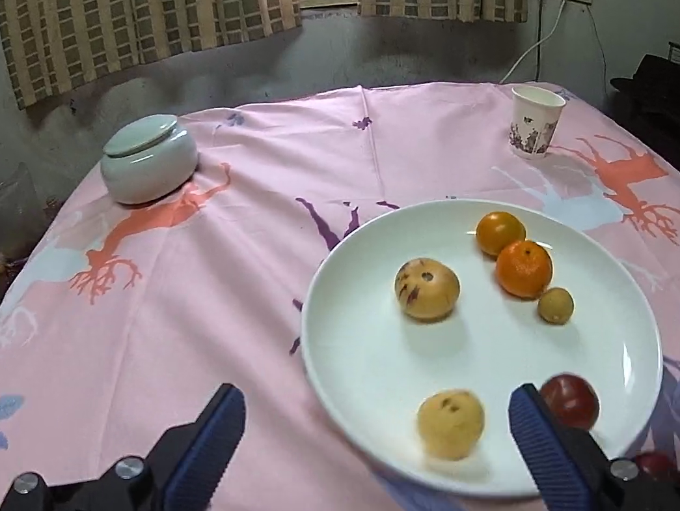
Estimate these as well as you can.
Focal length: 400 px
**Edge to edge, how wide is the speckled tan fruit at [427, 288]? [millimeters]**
around 46 mm

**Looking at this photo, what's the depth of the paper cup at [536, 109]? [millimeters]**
around 427 mm

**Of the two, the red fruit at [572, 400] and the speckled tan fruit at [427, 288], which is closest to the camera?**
the red fruit

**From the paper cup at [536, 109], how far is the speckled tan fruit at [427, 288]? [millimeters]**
around 307 mm

